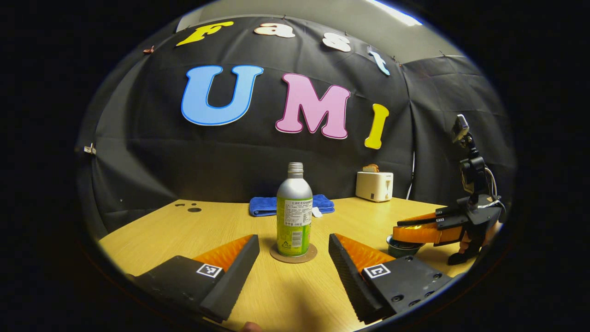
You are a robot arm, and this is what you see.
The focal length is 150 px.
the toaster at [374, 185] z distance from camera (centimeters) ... 65.3
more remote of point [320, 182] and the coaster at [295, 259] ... point [320, 182]
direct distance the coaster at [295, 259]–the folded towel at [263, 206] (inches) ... 11.0
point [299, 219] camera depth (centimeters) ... 22.2
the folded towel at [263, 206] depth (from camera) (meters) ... 0.473
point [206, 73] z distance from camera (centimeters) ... 42.4
